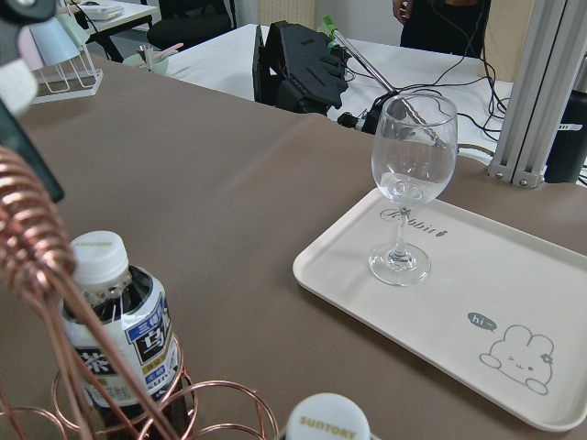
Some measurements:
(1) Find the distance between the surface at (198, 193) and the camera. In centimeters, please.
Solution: 63.5 cm, roughly.
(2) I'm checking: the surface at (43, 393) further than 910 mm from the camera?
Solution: No.
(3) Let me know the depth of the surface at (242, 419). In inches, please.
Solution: Depth: 14.6 in.
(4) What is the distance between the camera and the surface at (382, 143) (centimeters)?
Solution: The camera is 37.5 cm from the surface at (382, 143).
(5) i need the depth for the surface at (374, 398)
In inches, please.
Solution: 14.8 in, roughly.
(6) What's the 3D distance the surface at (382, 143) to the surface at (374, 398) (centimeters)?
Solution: They're about 22.6 cm apart.
